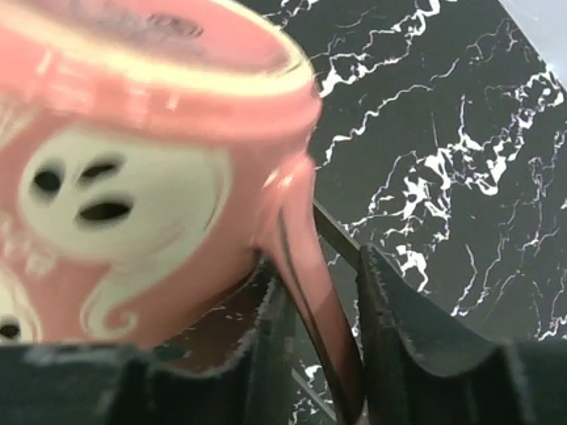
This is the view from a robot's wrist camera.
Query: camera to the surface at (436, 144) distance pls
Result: Looks like 381 mm.
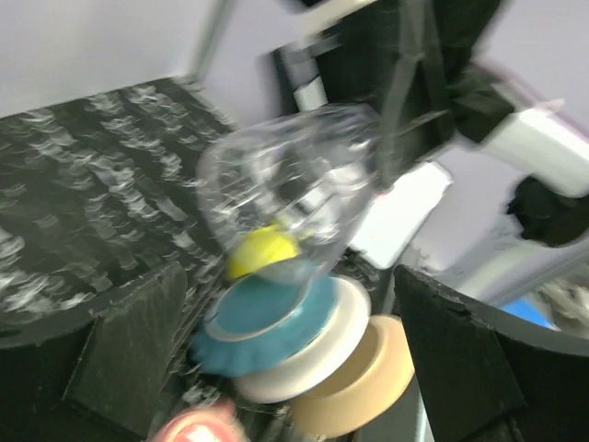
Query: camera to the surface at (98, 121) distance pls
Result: Looks like 674 mm.
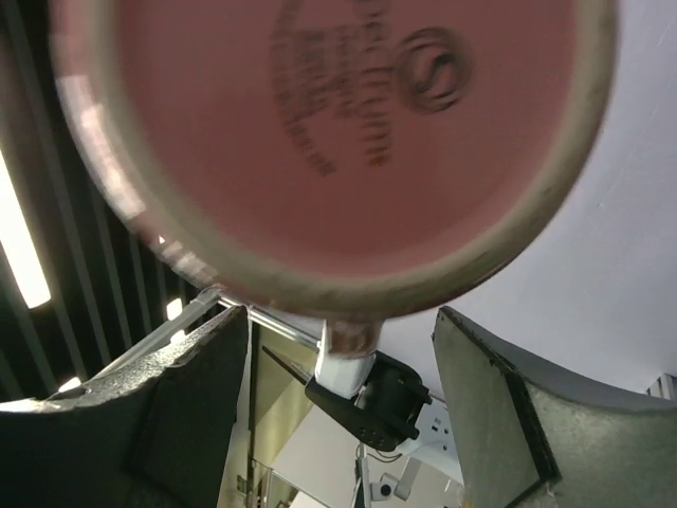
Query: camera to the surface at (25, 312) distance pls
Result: Looks like 1831 mm.
